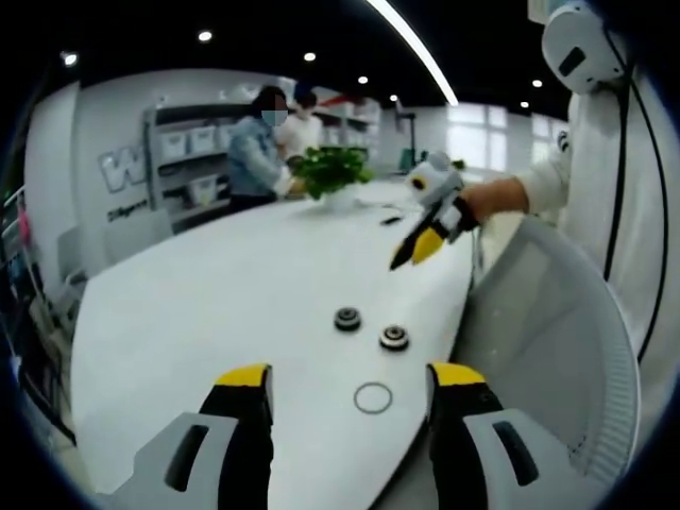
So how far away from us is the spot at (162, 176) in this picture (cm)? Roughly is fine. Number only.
179
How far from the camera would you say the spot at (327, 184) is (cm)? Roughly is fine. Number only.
91
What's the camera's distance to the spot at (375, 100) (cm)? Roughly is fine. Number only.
416
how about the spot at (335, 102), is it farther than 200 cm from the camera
yes
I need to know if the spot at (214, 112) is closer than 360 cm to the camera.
yes
